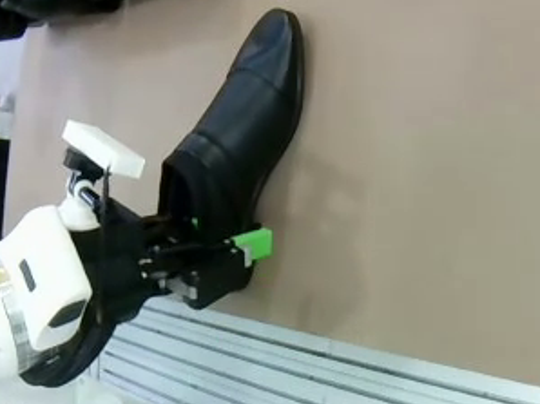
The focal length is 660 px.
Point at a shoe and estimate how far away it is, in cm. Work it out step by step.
Position in the image: (214, 174)
Endpoints: (207, 110), (287, 144)
Size in the image = √((287 - 207)² + (144 - 110)²) = 87 px
True size ≈ 7.8 cm
Depth = focal length × true size / size in the image = 660 × 7.8 / 87 = 59.2 cm
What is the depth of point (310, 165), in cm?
57.8
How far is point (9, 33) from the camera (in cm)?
79.6
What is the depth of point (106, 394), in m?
0.995
